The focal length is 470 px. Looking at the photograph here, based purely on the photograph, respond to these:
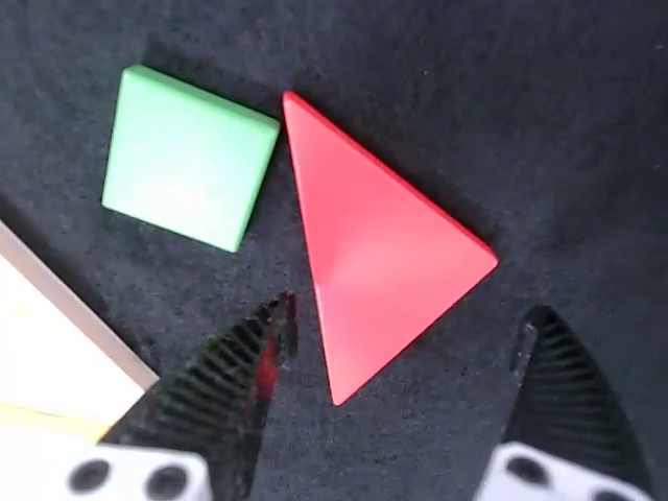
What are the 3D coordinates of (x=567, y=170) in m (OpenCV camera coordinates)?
(0.060, -0.018, 0.120)

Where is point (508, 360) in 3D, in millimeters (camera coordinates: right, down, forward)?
(60, 39, 159)

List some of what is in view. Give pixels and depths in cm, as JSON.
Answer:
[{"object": "green square", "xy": [187, 157], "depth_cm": 11.4}, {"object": "red triangle", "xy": [376, 261], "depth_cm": 13.1}]

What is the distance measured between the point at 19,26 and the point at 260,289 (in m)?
0.089

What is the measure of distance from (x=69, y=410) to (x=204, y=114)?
13.2 centimetres

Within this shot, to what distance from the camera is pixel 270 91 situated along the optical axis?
113 millimetres

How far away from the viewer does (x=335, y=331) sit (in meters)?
0.144

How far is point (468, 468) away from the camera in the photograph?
189mm

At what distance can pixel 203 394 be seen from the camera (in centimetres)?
9.2

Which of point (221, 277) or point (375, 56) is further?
point (221, 277)

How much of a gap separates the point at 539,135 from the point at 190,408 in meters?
0.100

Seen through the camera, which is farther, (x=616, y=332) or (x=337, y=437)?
(x=337, y=437)

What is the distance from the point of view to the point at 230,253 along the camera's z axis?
0.452ft

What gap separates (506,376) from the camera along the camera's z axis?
0.162m

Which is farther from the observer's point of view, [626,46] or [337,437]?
[337,437]

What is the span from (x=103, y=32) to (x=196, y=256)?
2.42 inches

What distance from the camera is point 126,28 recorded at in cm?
10.8

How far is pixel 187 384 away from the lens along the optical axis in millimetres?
94
